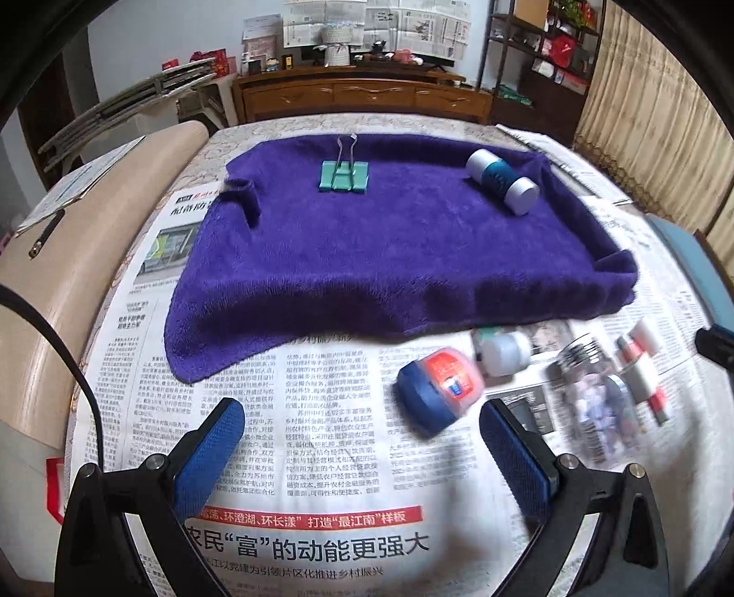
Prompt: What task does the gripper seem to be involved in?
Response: It seems to be moving or sorting small items on and around a towel on a table.

Prompt: Looking at this photo, what's the depth of the surface at (435, 340)? Give it in centimeters. Format: JSON
Response: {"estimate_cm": 15.8}

Prompt: What's the distance from my viewpoint to the purple towel at (390, 249)? Give it in centimeters. Format: JSON
Response: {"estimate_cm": 19.8}

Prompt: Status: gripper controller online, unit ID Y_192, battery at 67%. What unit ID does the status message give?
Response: Y_192

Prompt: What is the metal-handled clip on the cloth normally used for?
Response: It is normally used to hold sheets of paper together.

Prompt: The green binder clip at (344, 177): how much farther than the blue-and-orange jar at (439, 392)? Give it in centimeters. Format: JSON
Response: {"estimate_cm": 12.0}

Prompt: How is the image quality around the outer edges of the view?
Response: Wide-angle distortion with dark corners

